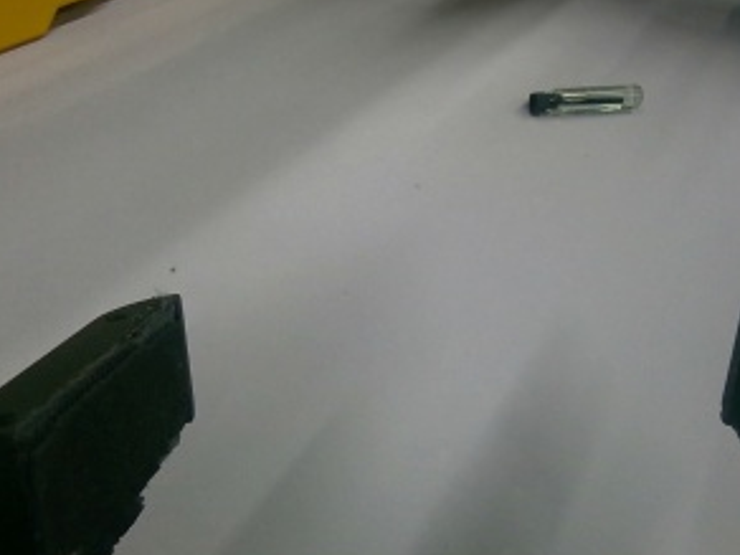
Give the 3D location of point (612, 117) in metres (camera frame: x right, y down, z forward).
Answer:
(0.103, -0.068, 0.227)

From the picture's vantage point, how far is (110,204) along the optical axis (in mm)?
173

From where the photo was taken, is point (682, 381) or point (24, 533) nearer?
point (24, 533)

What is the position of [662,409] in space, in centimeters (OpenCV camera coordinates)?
(8.1, 3.7, 14.7)

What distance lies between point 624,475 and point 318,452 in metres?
0.077

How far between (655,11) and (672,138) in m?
0.116

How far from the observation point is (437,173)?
19.5 cm

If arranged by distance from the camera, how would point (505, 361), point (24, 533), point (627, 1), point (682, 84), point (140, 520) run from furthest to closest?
1. point (627, 1)
2. point (682, 84)
3. point (505, 361)
4. point (140, 520)
5. point (24, 533)

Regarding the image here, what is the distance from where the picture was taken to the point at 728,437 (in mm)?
143

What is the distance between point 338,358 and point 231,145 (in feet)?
0.295

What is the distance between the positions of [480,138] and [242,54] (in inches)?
4.02

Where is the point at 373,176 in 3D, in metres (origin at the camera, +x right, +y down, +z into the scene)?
(0.002, -0.035, 0.191)

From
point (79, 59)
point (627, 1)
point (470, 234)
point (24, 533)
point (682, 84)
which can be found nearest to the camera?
point (24, 533)

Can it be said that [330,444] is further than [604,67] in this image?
No

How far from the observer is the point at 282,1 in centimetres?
25.4

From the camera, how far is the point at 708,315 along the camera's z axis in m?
0.168

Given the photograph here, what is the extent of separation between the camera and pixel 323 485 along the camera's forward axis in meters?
0.128

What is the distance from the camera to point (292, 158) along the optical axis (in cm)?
19.2

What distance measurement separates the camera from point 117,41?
0.223 metres

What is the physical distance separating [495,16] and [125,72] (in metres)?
0.171

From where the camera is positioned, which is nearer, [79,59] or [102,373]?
[102,373]

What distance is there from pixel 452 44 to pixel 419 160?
0.084m

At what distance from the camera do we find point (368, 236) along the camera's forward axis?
0.174 m
